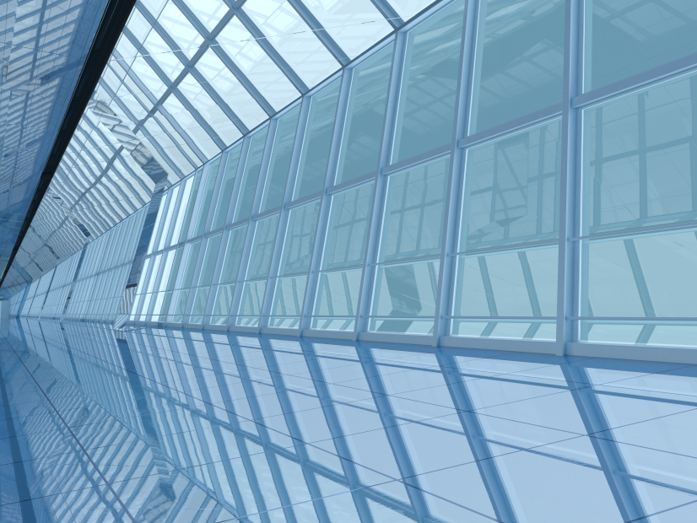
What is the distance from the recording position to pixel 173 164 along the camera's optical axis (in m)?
19.7

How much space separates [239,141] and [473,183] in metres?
26.2

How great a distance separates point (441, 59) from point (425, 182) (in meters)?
9.23

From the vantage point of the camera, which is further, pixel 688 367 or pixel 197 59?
pixel 197 59

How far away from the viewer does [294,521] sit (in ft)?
9.64

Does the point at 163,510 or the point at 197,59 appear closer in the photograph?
the point at 163,510

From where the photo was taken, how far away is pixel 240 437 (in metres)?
4.55

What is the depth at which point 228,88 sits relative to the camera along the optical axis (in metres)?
11.8

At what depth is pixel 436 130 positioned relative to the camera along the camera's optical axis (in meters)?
41.9

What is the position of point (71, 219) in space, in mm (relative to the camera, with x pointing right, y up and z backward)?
(-10525, 1505, -27669)

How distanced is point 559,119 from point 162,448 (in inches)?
1858

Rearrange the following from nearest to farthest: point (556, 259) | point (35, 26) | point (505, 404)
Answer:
point (505, 404)
point (35, 26)
point (556, 259)

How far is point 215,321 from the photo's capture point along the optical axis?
32.5 metres

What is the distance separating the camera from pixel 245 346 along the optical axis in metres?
11.2

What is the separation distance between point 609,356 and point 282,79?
787 cm

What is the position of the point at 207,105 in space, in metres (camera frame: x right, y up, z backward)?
(-2.57, 2.73, -12.73)

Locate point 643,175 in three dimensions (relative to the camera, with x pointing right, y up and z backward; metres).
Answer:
(20.17, 5.76, -50.13)

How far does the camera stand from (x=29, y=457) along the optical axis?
4575mm

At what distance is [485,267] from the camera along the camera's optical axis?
138 feet

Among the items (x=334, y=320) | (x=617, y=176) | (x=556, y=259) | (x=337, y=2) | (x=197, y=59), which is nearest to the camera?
(x=337, y=2)

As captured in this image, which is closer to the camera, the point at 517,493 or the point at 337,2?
the point at 517,493

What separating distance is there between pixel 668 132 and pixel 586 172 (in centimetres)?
816

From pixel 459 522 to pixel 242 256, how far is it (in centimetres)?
1341
